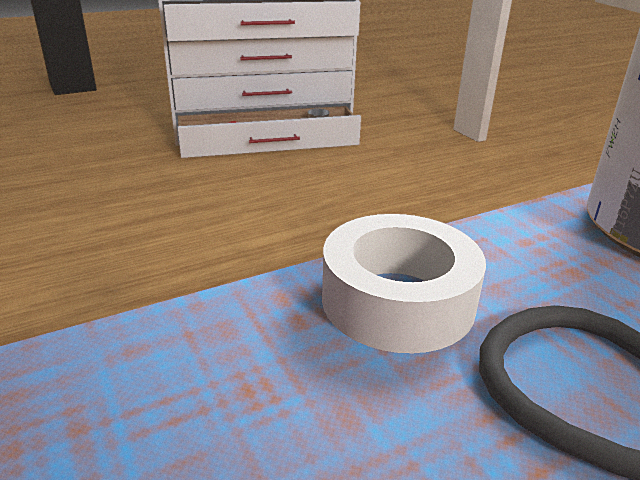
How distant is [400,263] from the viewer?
0.651ft

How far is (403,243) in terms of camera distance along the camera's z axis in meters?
0.194

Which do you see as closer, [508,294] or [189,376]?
[189,376]

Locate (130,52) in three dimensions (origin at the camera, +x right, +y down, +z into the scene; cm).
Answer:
(-100.8, -99.8, 299.4)

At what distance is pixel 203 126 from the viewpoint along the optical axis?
1753mm

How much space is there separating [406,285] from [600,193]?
0.110 metres

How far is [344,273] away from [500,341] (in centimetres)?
4.9

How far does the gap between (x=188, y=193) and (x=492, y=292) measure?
4.860 ft

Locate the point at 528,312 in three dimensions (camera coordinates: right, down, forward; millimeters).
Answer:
(64, 22, 173)

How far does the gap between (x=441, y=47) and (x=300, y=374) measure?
11.086 ft

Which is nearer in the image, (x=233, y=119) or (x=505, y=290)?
(x=505, y=290)

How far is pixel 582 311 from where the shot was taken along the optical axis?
0.569ft

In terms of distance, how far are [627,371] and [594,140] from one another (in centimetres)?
211.2

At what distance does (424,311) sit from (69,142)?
1987mm

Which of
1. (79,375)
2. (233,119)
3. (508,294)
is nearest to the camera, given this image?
(79,375)

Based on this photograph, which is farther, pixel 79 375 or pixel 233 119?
pixel 233 119

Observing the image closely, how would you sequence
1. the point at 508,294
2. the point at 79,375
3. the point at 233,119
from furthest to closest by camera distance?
1. the point at 233,119
2. the point at 508,294
3. the point at 79,375

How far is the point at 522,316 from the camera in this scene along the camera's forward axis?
0.560ft

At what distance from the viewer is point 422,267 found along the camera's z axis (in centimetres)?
19.6

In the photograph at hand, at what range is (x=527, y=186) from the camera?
1.689 m

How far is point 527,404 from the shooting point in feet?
0.462

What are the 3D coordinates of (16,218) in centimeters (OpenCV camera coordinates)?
(-78.7, -5.6, 145.8)

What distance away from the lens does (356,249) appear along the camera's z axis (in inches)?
7.30
